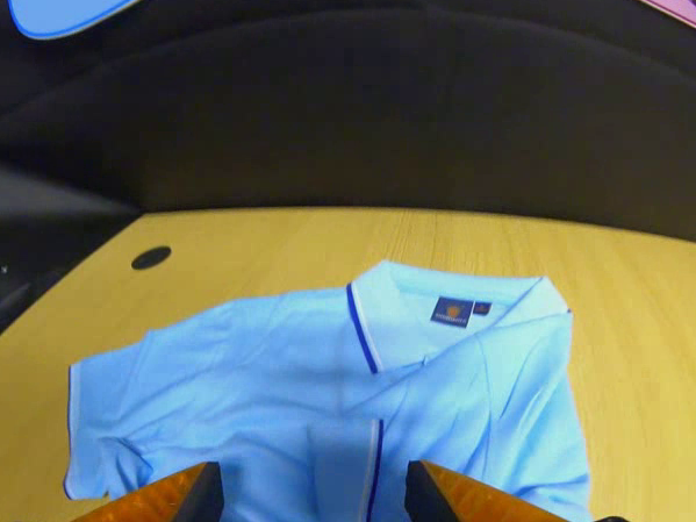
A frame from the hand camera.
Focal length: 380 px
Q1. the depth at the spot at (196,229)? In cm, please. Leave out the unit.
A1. 43.8

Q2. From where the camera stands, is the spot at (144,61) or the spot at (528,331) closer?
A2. spot at (528,331)

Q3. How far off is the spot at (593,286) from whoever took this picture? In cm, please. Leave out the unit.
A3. 29.6

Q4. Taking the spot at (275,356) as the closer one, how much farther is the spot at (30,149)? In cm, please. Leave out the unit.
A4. 9.3

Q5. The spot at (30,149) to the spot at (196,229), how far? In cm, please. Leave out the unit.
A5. 28.4

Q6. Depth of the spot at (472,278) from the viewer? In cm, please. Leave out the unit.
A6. 31.2

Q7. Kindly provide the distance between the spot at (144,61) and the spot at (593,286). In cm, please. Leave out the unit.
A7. 52.0

